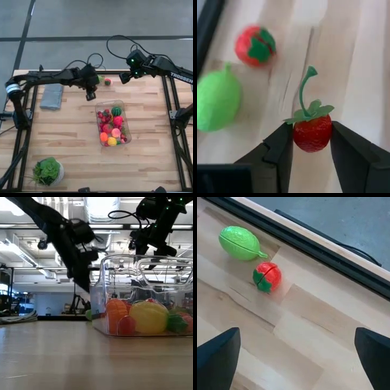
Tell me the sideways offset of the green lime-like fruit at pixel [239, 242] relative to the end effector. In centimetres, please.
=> left by 8.0
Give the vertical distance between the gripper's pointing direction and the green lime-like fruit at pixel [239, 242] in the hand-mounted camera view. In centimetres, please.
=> up by 3.8
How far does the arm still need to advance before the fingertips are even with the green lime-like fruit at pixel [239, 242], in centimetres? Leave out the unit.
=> 21.5
